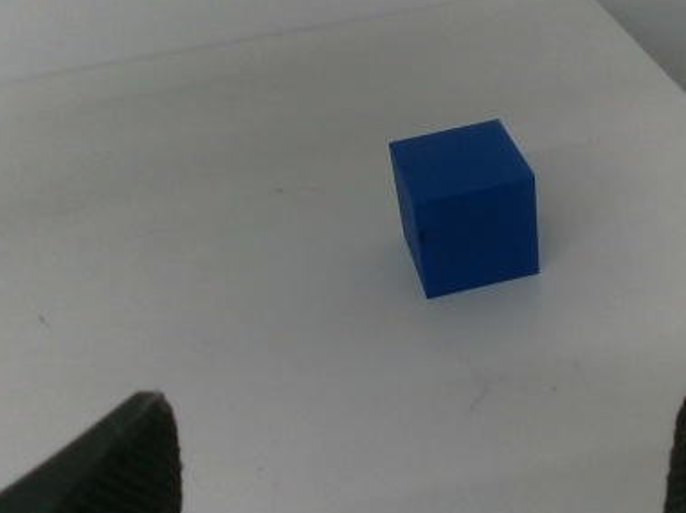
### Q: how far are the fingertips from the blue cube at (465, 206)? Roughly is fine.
approx 21 cm

